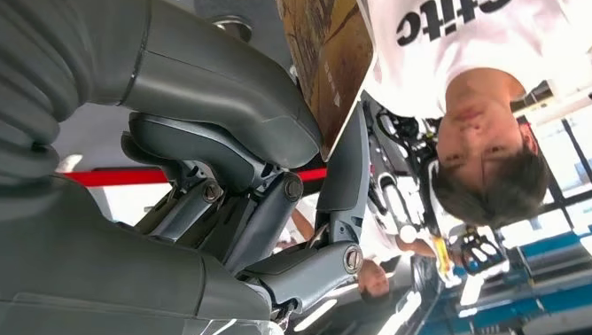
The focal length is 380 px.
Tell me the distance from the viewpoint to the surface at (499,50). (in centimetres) roughly 74.3 centimetres
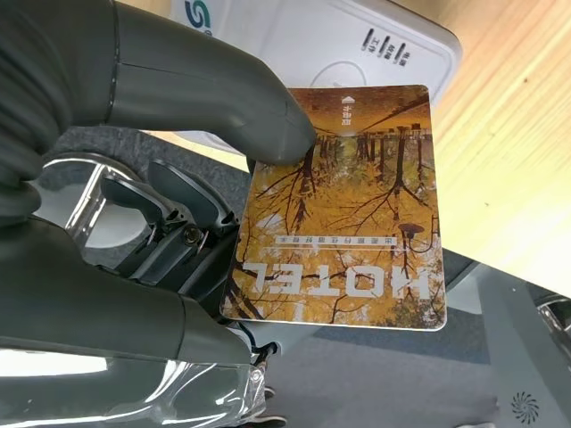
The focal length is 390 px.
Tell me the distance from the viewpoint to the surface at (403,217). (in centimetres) roughly 11.3 centimetres
